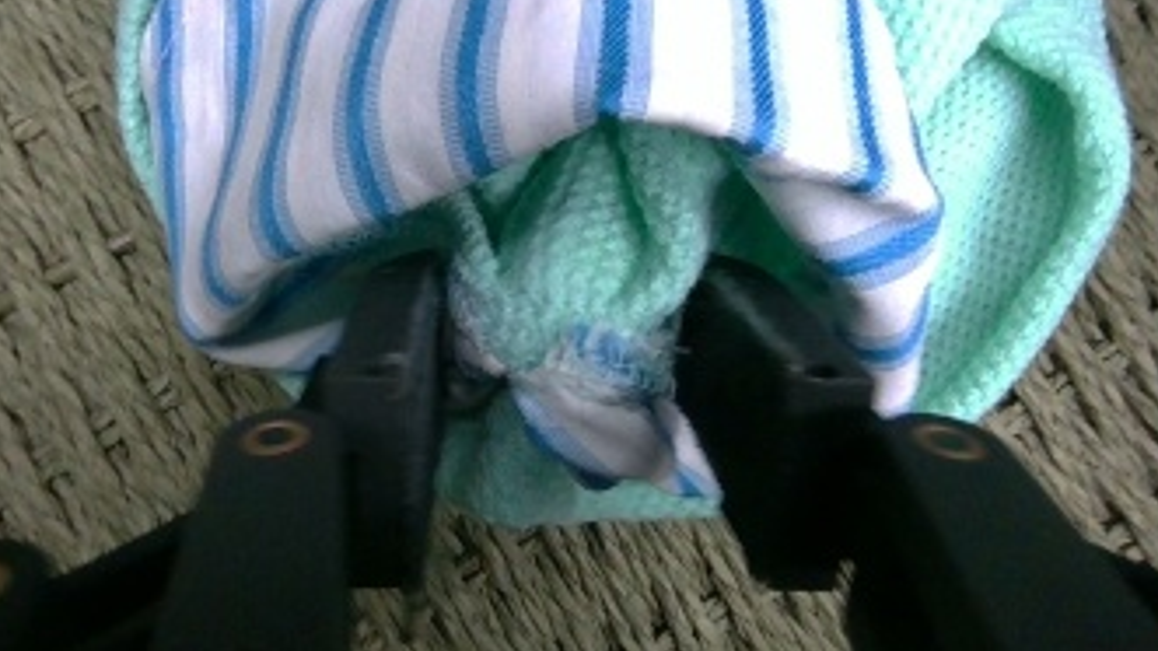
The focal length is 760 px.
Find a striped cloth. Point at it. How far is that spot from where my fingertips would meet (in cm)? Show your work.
Where the fingertips would meet: pixel (561, 316), depth ≈ 11.4 cm
Striped cloth: pixel (509, 26), depth ≈ 8.5 cm
Forward = object depth − fingertip depth = 8.5 − 11.4 = -2.9 cm
Right of the fingertips ≈ -0.8 cm
Down from the fingertips ≈ -3.4 cm
Straight-line distance = √(forward² + right² + down²) = √((-2.9)² + (-0.8)² + (-3.4)²) = 4.5 cm
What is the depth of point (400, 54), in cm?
7.8
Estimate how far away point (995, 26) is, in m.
0.12
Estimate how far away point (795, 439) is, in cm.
7.1
